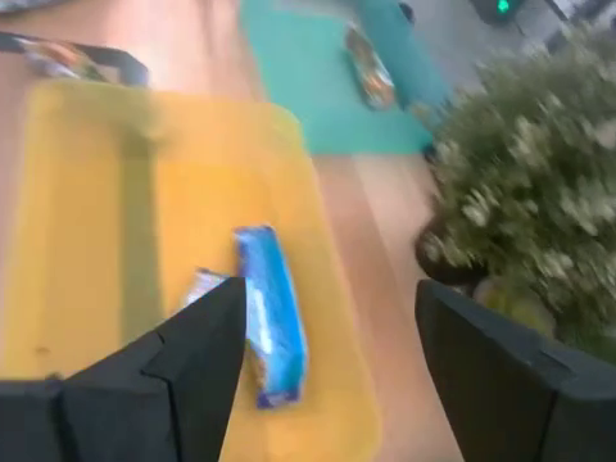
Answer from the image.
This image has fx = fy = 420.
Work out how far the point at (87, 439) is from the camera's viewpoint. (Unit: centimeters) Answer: 3.8 cm
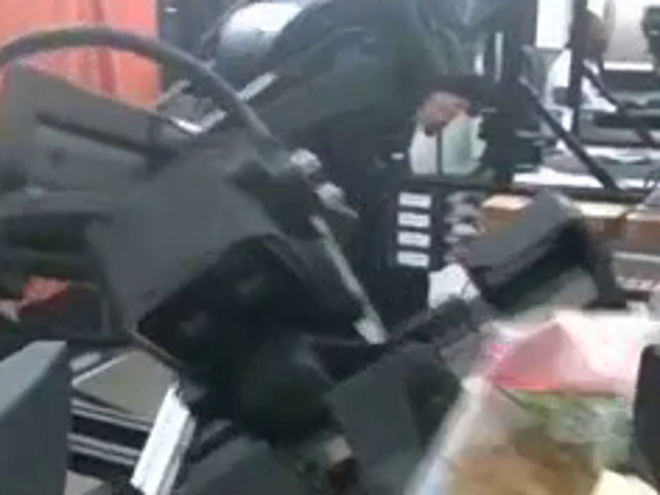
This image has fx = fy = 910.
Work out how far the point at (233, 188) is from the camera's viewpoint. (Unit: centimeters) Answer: 23.8 cm
